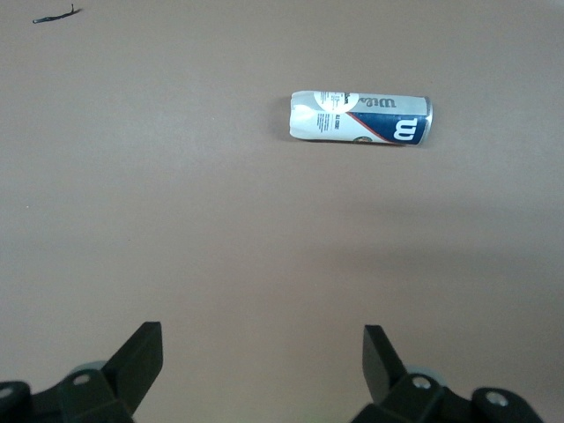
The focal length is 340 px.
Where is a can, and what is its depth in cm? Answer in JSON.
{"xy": [322, 115], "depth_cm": 51.7}
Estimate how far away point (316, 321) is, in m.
0.643
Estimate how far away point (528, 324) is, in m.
0.628
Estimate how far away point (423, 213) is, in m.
0.606
